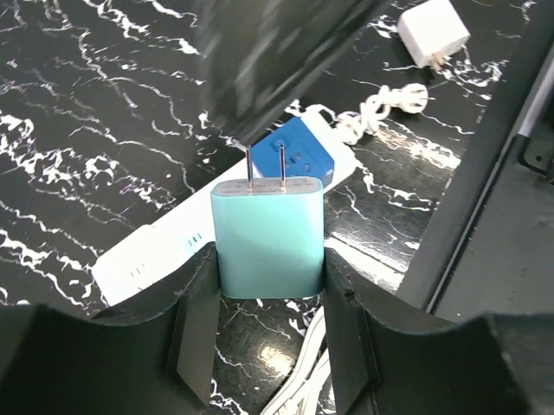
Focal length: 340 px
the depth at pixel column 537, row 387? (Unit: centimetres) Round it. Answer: It's 3 cm away.
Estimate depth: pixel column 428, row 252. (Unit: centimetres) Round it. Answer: Its depth is about 36 cm.
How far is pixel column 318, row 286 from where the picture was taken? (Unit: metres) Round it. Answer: That's 0.13 m.
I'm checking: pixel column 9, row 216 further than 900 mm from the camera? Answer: no
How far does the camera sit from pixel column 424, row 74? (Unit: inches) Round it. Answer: I'd say 15 in.
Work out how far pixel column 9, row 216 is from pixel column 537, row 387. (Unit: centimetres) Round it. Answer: They're about 52 cm apart.
